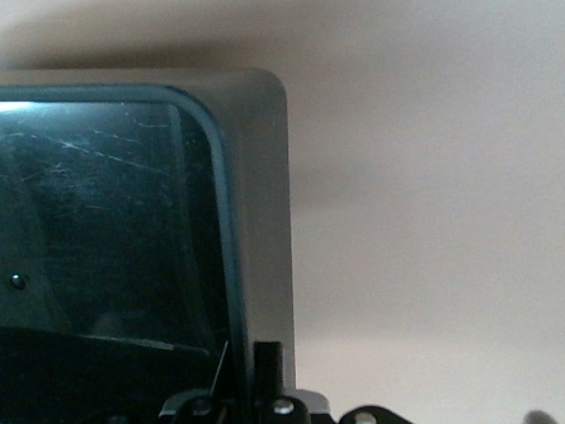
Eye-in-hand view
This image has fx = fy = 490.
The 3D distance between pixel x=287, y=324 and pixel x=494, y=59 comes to 201 millimeters.
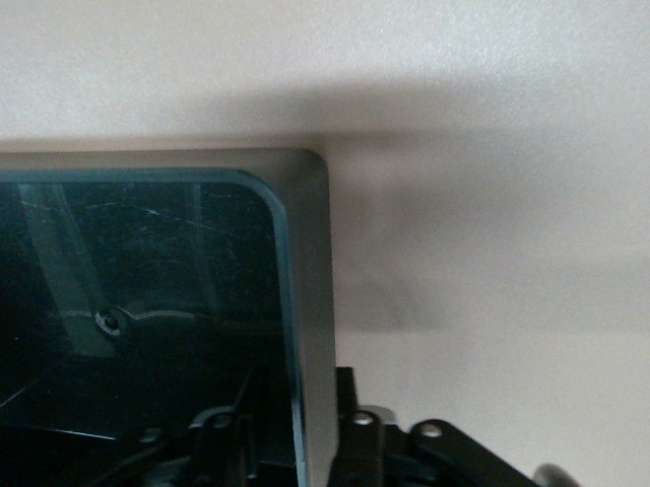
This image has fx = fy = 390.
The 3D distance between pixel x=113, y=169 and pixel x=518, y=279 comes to 184 millimeters.
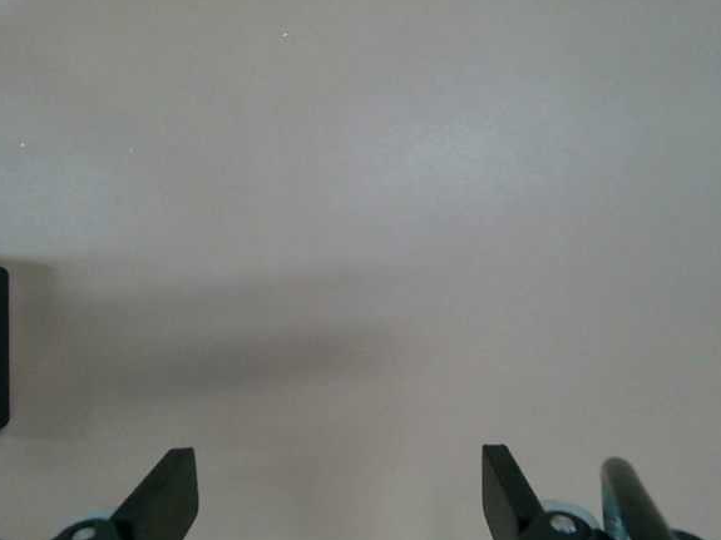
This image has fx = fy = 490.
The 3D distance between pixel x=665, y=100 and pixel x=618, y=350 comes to 317 millimeters.
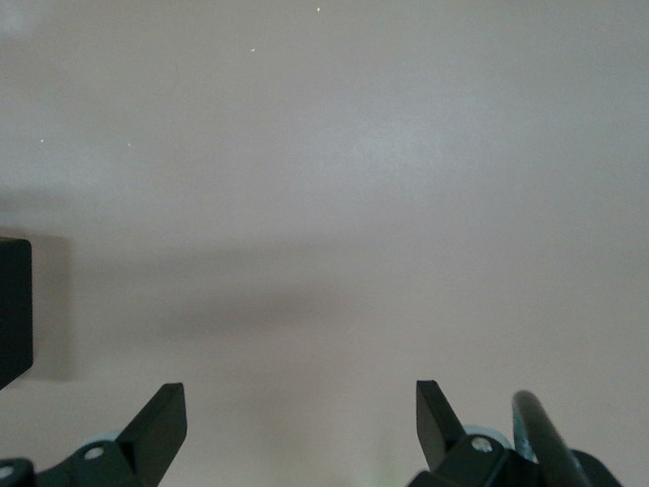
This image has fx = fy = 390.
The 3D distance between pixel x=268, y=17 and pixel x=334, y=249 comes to 362 millimeters.
